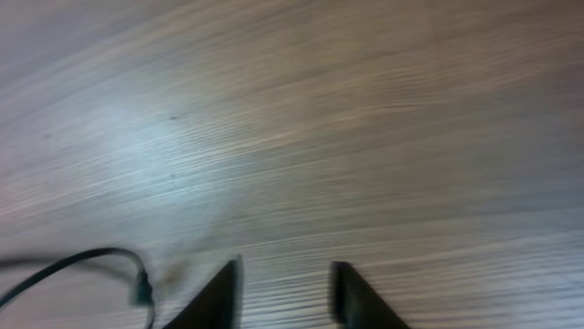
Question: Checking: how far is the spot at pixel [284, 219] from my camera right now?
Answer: 11.2 inches

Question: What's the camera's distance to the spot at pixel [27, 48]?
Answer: 13.3 inches

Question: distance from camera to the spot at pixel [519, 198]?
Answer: 9.5 inches

